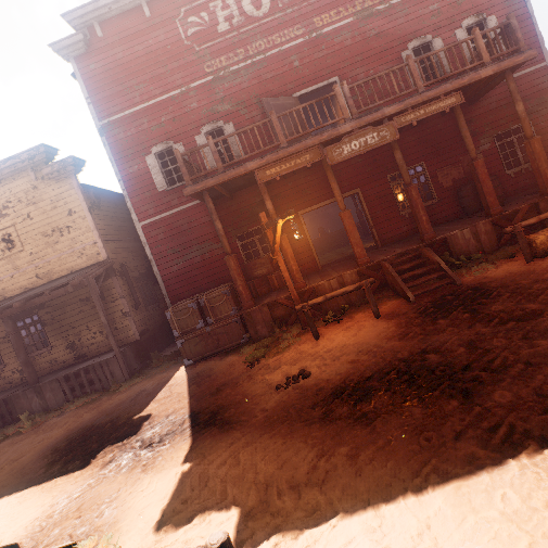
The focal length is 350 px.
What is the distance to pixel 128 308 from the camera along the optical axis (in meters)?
13.4

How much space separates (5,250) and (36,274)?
147 centimetres

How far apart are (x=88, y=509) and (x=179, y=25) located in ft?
47.0

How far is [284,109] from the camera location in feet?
38.7

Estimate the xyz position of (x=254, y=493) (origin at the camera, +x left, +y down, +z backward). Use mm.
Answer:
(204, 2365, -3895)

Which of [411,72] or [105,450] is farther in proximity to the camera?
[411,72]

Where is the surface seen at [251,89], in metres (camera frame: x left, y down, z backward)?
(0.82, -6.76, -12.40)

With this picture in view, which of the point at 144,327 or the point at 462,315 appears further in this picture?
the point at 144,327

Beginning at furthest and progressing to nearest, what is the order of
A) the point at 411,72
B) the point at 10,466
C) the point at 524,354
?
1. the point at 411,72
2. the point at 10,466
3. the point at 524,354

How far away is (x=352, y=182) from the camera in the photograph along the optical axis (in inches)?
492

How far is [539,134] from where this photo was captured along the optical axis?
11.9m

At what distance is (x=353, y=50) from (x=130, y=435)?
13495 mm

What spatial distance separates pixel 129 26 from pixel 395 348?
14.2 m

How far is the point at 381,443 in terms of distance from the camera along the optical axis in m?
3.83

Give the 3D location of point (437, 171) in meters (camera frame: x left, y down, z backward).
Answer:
(-5.96, -3.72, -12.27)

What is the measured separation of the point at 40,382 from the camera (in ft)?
39.0

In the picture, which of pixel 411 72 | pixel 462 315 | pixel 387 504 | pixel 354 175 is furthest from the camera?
pixel 354 175

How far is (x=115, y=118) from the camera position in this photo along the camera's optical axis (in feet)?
42.0

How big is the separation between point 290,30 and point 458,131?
7.08 metres

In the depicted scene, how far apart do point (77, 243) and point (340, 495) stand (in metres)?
13.1

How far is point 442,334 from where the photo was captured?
5.86 m

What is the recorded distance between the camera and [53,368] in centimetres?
1378
